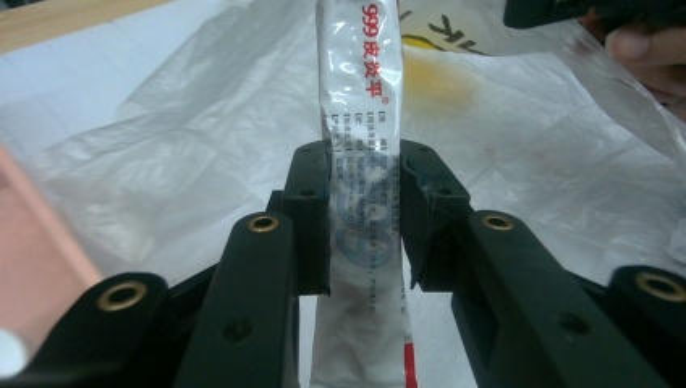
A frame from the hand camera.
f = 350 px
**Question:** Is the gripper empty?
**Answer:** No, it isn't.

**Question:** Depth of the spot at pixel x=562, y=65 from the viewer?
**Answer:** 0.36 m

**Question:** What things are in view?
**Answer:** A white tube with red and dark print, black gripper fingers, a crinkled translucent plastic bag, part of a pink object, and part of a person's hand.

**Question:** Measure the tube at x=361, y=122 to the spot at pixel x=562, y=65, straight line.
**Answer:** 0.37 m

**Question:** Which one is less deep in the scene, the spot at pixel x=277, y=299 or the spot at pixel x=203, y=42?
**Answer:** The spot at pixel x=277, y=299

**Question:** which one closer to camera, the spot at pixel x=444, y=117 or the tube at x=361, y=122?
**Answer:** The tube at x=361, y=122

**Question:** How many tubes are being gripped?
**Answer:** One tube.

